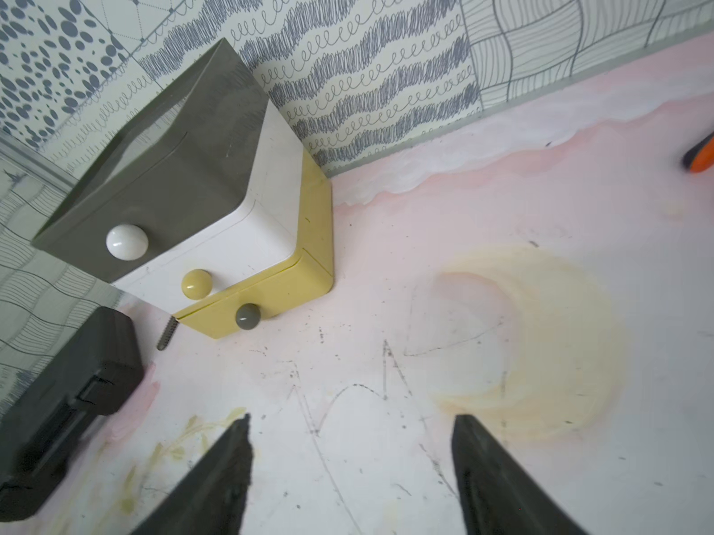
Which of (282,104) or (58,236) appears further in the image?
(282,104)

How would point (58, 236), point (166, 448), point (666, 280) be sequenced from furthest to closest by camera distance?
point (166, 448) → point (58, 236) → point (666, 280)

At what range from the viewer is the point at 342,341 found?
31.2cm

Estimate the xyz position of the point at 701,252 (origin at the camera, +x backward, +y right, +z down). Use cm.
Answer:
(-20.7, 23.1, -0.9)

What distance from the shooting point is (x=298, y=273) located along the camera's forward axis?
1.028ft

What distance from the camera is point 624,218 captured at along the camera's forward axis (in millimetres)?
241

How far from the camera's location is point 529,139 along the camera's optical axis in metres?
0.326

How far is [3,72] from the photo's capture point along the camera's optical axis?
1.499ft

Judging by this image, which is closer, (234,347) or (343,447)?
(343,447)

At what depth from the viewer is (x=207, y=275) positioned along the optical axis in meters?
0.295

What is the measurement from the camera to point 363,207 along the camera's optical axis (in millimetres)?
404

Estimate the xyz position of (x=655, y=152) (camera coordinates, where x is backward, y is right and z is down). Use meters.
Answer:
(-0.254, 0.249, -0.089)

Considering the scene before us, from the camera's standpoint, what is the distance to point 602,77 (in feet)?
1.051

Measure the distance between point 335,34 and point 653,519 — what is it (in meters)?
0.468

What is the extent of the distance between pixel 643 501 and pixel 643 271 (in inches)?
5.30

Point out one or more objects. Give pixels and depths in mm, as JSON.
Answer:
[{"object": "drawer", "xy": [185, 153], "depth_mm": 207}]

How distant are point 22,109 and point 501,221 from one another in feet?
2.599

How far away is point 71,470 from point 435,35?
0.737 meters
